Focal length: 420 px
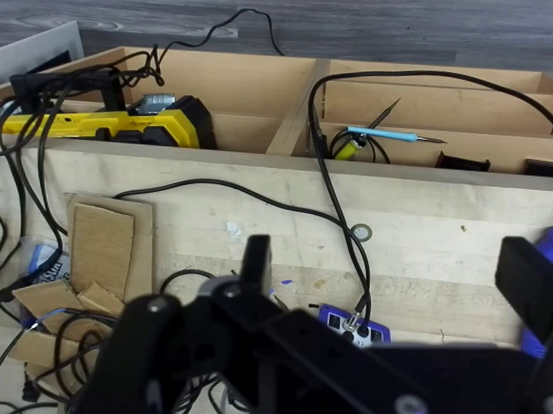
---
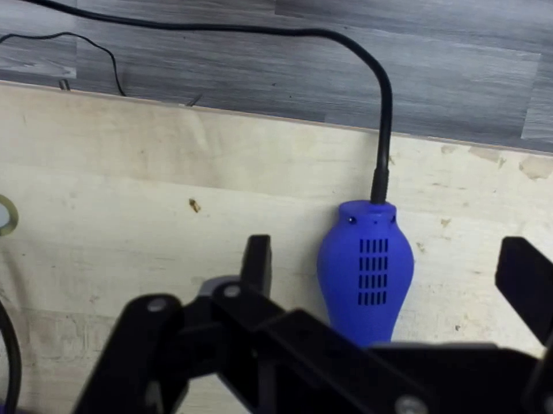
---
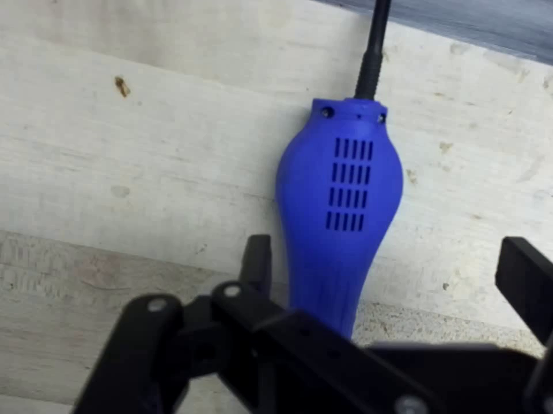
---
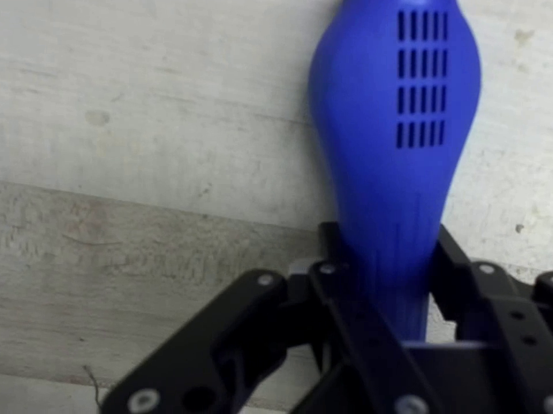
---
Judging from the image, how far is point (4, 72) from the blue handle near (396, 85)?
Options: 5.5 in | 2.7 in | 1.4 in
5.5 in
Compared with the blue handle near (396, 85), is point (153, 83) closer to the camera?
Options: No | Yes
No
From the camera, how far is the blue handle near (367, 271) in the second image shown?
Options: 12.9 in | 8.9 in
8.9 in
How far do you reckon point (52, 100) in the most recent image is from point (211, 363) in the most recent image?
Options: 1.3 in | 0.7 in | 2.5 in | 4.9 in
4.9 in
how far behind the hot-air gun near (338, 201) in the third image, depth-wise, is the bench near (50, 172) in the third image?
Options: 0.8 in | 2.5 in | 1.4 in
1.4 in
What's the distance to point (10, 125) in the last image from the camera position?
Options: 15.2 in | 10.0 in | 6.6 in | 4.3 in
6.6 in
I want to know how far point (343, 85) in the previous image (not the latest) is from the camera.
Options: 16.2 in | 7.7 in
7.7 in
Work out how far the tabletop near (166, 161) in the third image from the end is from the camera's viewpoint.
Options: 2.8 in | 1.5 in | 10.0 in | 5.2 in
10.0 in
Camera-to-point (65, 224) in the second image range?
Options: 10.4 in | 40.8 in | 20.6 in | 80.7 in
10.4 in
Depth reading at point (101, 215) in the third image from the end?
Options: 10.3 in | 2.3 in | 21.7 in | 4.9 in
10.3 in
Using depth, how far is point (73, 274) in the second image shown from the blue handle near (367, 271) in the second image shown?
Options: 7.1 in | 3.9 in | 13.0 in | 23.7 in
7.1 in
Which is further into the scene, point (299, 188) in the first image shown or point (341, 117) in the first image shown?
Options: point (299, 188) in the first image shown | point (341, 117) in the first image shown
point (341, 117) in the first image shown
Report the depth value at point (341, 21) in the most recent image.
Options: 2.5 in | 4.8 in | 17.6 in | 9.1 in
4.8 in
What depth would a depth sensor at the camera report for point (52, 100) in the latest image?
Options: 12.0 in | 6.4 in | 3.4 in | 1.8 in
6.4 in
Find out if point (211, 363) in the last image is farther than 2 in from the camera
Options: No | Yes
Yes
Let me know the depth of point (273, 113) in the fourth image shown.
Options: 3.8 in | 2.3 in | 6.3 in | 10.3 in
6.3 in
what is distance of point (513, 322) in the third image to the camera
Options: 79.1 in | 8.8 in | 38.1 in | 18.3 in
8.8 in
